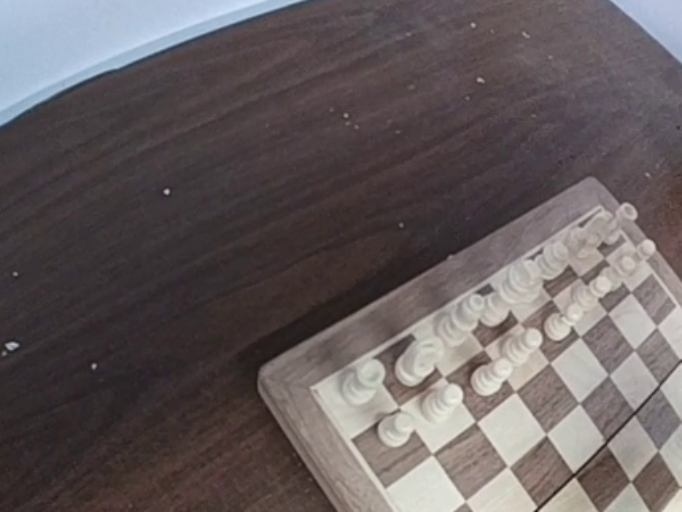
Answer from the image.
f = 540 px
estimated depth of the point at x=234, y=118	375 millimetres
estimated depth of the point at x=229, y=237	325 millimetres
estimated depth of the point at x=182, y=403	271 millimetres
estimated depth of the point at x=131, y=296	296 millimetres
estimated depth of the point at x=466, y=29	481 millimetres
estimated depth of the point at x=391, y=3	483 millimetres
